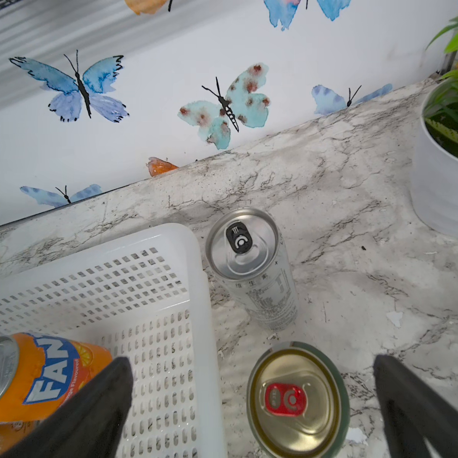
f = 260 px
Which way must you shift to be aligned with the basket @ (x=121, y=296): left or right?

left

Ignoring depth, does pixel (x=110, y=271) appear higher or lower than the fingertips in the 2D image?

Higher.

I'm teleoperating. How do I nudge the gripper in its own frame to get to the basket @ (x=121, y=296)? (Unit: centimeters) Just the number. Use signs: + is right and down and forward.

(-15.1, 11.6, 17.4)

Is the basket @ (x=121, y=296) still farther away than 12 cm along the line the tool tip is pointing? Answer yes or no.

Yes.

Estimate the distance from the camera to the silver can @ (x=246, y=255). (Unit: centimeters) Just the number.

17.4

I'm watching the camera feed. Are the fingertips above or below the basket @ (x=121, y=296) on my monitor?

Below.

